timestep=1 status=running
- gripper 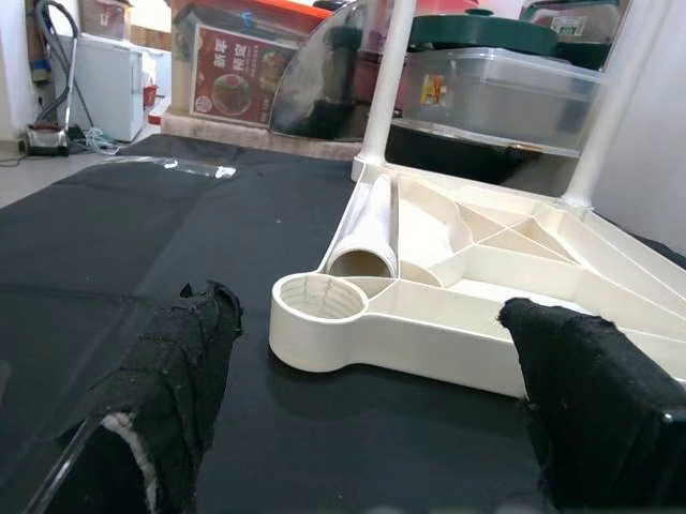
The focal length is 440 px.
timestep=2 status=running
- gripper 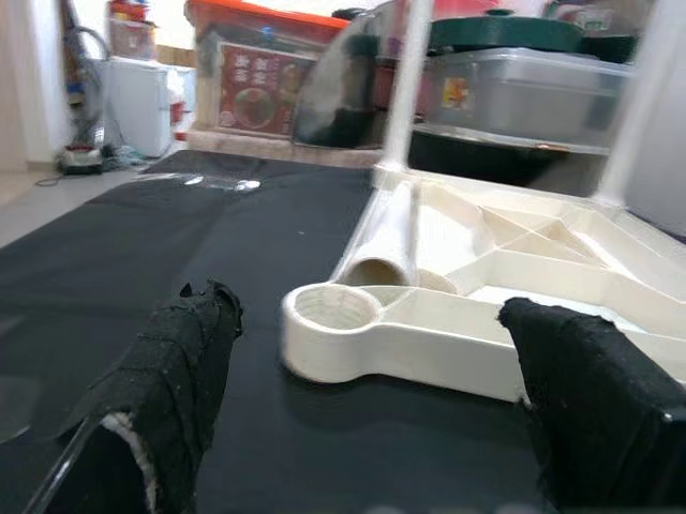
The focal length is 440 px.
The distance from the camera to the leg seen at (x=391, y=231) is 36 cm.
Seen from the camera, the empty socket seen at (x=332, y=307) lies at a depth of 27 cm.
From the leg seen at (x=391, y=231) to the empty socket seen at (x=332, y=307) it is 11 cm.
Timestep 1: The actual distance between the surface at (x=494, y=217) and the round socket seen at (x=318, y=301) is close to 37 cm.
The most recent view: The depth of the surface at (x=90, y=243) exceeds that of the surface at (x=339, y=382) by 12 cm.
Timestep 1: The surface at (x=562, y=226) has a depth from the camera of 57 cm.
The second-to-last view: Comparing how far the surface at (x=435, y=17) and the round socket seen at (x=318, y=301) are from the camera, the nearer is the round socket seen at (x=318, y=301).
